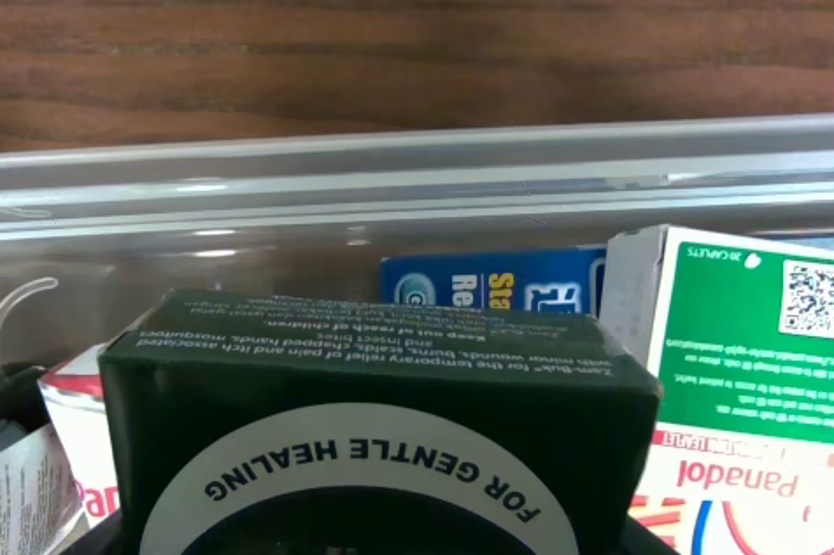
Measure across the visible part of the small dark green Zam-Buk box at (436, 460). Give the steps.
True size ≈ 5.8 cm
Edge pixels: (115, 459), (643, 462)
Size in the image = sqrt((643 - 115)^2 + (462 - 459)^2) = 528 px
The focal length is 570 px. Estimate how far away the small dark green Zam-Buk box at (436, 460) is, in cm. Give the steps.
Depth = focal length * true size / size in the image = 570 * 5.8 / 528 = 6.3 cm
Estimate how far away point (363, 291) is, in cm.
15.9
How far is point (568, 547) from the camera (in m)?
0.066
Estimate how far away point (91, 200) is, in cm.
15.6
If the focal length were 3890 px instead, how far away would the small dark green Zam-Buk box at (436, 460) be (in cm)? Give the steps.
Depth = focal length * true size / size in the image = 3890 * 5.8 / 528 = 42.7 cm
